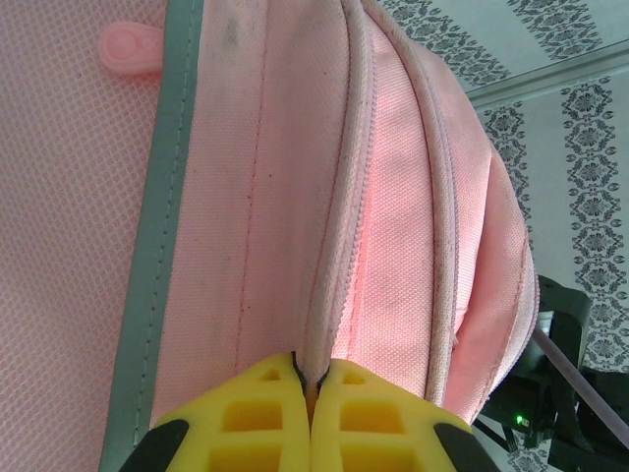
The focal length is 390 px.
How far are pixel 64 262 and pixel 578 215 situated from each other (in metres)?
0.774

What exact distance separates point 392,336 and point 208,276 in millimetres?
58

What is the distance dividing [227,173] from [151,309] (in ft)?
0.152

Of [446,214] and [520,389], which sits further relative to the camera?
[520,389]

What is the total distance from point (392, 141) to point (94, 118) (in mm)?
93

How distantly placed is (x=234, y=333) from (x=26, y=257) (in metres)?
0.065

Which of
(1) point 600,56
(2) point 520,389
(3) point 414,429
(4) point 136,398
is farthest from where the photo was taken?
(1) point 600,56

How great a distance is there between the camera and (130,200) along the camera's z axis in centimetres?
11.8

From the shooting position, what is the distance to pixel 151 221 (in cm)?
11.6

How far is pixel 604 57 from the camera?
61.7 cm

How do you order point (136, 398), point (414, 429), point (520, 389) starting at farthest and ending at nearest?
point (520, 389) > point (136, 398) > point (414, 429)

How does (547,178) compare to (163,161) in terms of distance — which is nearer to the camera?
(163,161)

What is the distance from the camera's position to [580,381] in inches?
10.06

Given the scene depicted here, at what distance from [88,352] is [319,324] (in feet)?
0.241

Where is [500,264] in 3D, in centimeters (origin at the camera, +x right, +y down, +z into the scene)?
(7.3, 0.9, 14.6)

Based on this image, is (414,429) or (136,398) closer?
(414,429)

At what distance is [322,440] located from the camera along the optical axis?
6.3cm

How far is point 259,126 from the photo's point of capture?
120 mm

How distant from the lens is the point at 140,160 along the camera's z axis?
0.120 m

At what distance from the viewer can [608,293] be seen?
0.634 meters

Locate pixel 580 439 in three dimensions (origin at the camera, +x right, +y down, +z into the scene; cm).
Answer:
(18.2, 13.4, 25.6)

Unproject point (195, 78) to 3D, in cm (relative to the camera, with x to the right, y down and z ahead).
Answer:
(-3.5, -5.0, 12.0)

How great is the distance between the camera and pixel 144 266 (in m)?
0.114
